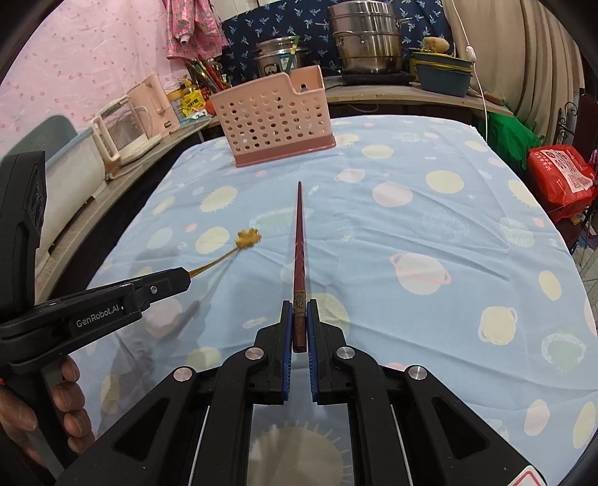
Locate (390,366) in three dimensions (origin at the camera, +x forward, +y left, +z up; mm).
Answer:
(129, -58, -75)

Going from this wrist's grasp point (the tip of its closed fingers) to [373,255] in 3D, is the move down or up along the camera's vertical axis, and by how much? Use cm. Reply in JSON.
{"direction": "up", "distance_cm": 3.3}

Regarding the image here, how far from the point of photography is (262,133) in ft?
1.139

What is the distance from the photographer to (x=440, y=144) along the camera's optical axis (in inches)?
12.33

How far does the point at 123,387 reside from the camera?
0.145 metres

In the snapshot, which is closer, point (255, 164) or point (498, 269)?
point (498, 269)

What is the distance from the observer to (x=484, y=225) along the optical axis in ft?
0.596

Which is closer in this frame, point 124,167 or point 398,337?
point 398,337

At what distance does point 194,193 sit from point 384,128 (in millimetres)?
376

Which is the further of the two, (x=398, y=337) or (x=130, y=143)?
(x=130, y=143)

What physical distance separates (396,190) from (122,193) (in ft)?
1.824

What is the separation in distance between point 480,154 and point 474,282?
27.4cm

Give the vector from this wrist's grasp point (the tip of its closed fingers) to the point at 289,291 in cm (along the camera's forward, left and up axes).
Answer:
(6.0, 1.0, 0.4)

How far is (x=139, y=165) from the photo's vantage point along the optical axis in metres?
0.444

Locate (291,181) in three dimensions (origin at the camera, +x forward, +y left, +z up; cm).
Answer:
(30.8, 1.3, 9.5)

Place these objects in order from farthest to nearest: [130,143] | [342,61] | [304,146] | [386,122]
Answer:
1. [342,61]
2. [130,143]
3. [386,122]
4. [304,146]

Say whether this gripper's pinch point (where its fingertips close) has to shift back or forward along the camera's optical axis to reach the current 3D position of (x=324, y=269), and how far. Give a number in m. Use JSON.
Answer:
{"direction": "forward", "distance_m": 0.066}

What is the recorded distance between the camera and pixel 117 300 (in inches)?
3.41

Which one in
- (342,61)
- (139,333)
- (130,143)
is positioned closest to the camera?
(139,333)

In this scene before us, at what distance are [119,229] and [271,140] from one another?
26.21 inches

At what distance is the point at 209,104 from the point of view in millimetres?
745

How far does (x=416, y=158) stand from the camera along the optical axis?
0.952 feet

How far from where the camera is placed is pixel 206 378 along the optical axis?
6.5 centimetres

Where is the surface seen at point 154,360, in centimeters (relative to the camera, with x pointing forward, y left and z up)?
(16.3, 13.4, -10.0)

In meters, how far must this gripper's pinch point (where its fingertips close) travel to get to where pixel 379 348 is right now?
0.060

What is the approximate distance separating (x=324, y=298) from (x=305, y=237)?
72 millimetres

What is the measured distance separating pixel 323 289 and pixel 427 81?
803mm
